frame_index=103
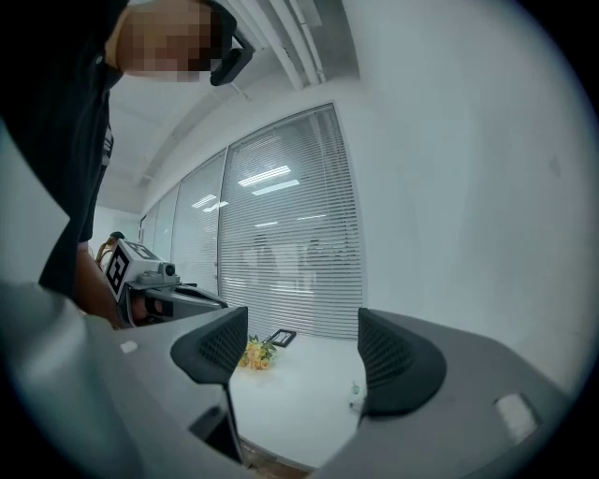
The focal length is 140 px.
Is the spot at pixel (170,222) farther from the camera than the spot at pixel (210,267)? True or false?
true
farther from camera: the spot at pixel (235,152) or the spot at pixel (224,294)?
the spot at pixel (235,152)
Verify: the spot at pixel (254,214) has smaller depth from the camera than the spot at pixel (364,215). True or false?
false
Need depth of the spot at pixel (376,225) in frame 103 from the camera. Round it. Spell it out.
seventy-two centimetres
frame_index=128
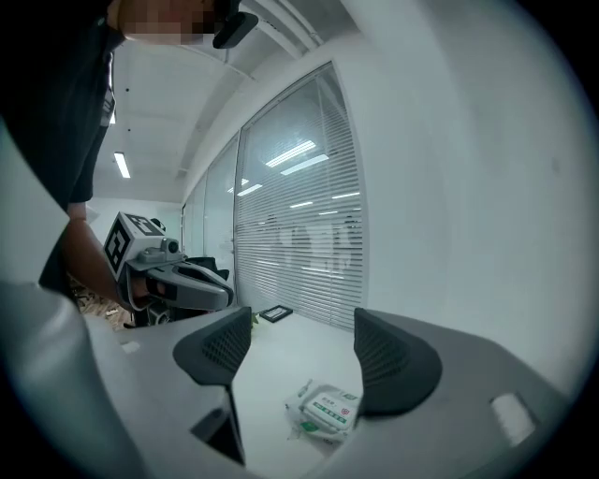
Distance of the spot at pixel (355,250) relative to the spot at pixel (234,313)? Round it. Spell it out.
sixty centimetres
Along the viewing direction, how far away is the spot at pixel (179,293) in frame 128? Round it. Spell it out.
twelve centimetres
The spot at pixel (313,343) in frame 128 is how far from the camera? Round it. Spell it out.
fifty-one centimetres
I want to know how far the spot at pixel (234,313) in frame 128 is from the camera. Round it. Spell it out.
eight centimetres
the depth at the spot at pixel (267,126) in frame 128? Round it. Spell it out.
one hundred three centimetres
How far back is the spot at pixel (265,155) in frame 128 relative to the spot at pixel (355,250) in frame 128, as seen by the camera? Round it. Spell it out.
forty-two centimetres
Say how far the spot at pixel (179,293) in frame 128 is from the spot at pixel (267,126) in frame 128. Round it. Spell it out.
one hundred thirty-nine centimetres
